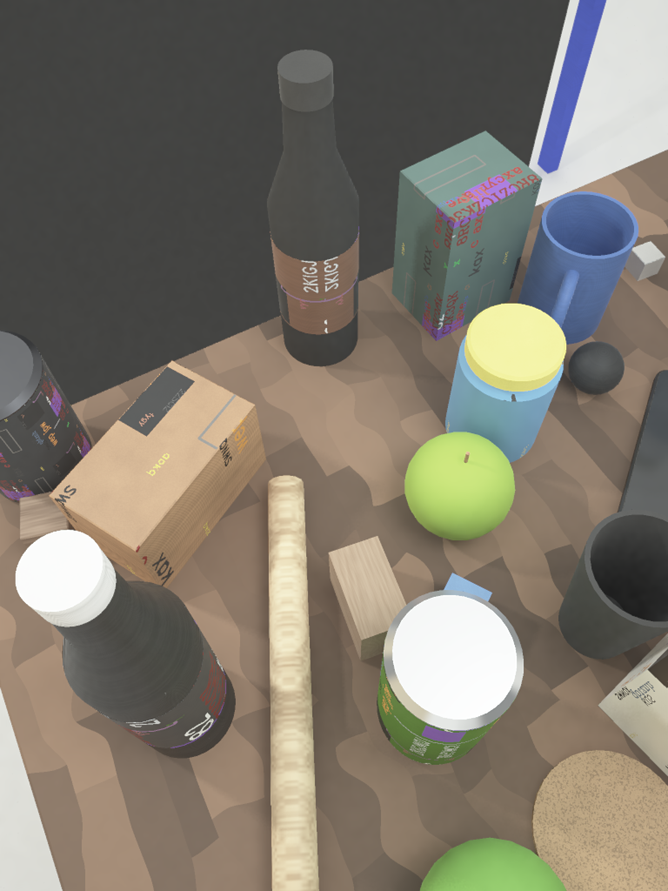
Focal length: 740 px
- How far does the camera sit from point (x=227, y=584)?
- Roughly 496 mm.
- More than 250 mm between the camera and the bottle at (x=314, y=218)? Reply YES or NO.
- YES
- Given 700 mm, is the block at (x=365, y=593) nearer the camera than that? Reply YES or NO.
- YES
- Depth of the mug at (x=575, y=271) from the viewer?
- Estimated at 522 mm.
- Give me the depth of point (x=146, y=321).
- Its depth is about 1014 mm.
